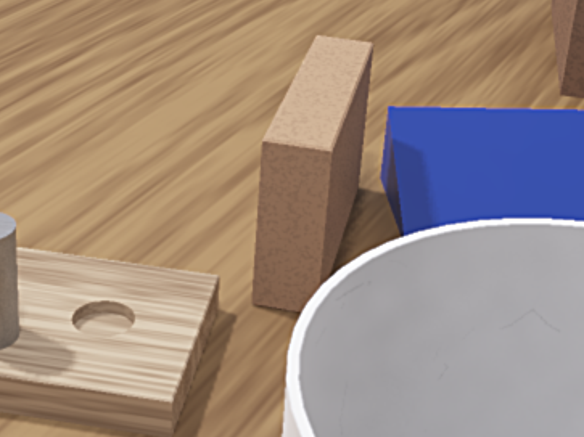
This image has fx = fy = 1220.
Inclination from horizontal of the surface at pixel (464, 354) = 88 degrees
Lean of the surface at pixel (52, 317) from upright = 90 degrees
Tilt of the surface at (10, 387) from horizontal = 90 degrees
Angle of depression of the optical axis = 30 degrees
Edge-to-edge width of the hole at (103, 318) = 0.018 metres
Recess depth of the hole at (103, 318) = 0.004 metres
